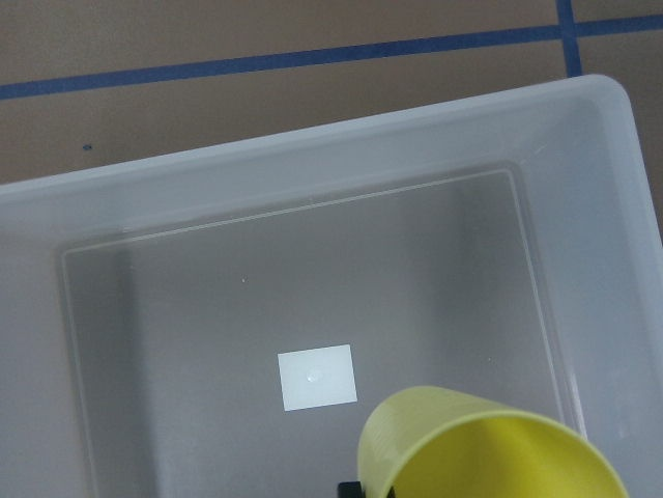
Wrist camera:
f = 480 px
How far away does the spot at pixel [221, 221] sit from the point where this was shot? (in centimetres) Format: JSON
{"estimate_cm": 30.5}
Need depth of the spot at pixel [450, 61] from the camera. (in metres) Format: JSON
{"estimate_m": 0.313}
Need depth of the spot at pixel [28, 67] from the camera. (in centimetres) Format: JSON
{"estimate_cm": 31.5}
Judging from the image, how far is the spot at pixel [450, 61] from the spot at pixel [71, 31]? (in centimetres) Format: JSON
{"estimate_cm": 24.9}
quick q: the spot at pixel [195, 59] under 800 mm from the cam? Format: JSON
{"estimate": true}
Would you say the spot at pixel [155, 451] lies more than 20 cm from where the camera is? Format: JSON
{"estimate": true}
